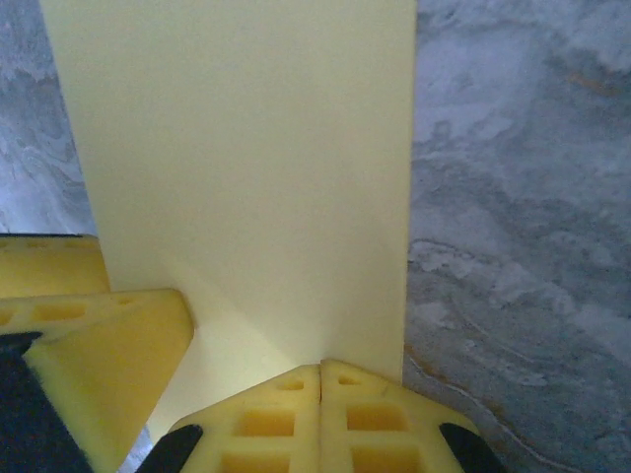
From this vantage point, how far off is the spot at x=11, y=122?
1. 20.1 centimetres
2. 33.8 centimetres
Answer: 1. 20.1 centimetres
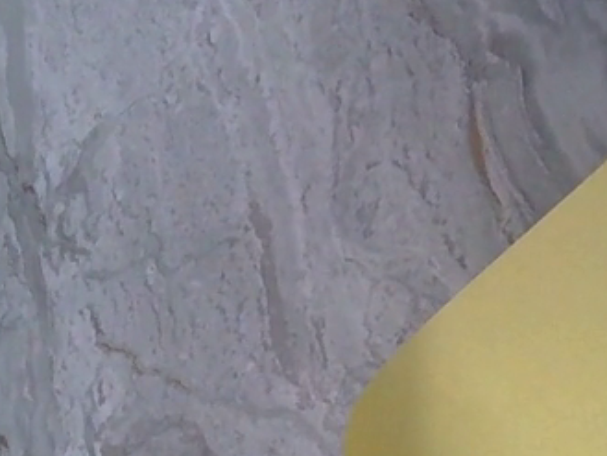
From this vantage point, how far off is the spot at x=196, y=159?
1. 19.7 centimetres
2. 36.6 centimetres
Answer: 1. 19.7 centimetres
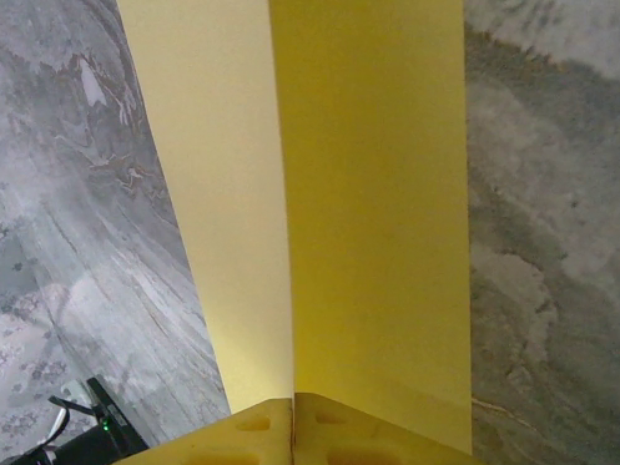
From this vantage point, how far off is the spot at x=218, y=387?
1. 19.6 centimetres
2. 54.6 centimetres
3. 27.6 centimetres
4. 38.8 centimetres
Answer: 1. 19.6 centimetres
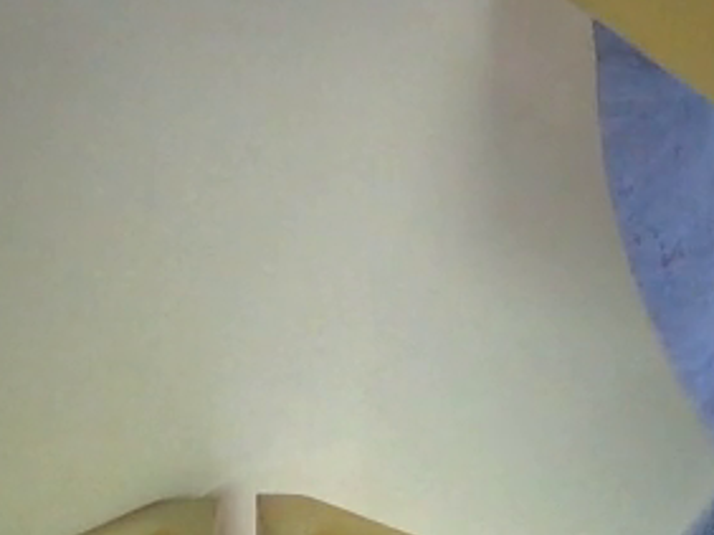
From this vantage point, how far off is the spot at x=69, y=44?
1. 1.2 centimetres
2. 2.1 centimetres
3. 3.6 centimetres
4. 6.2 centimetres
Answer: 4. 6.2 centimetres
